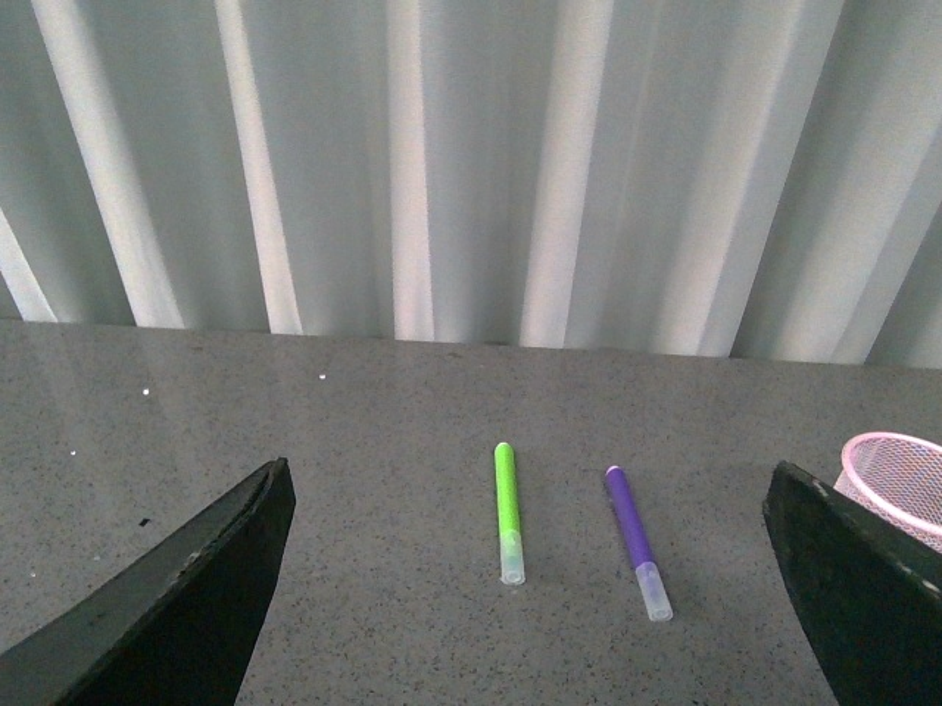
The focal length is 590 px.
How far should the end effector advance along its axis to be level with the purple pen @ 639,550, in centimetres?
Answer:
21.6
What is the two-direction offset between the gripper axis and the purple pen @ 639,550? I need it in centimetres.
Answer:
right: 11.2; down: 25.5
